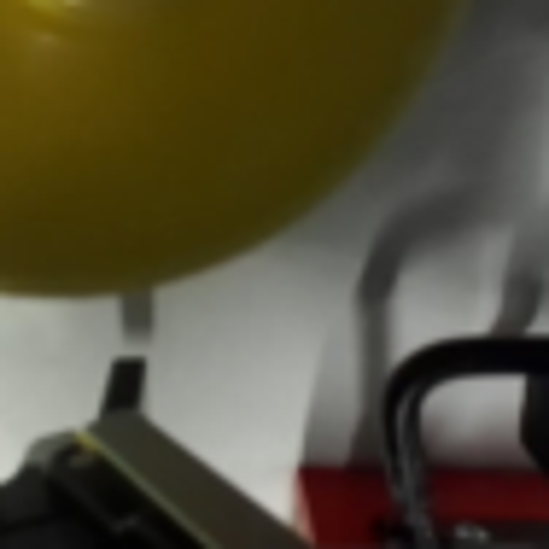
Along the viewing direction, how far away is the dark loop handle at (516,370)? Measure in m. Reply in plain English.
0.142 metres.

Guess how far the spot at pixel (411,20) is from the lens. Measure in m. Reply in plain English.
The spot at pixel (411,20) sits about 0.070 metres away.

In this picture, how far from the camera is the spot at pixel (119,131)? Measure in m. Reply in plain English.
Depth: 0.101 metres.

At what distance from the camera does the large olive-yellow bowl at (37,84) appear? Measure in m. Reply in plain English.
Estimated at 0.112 metres.

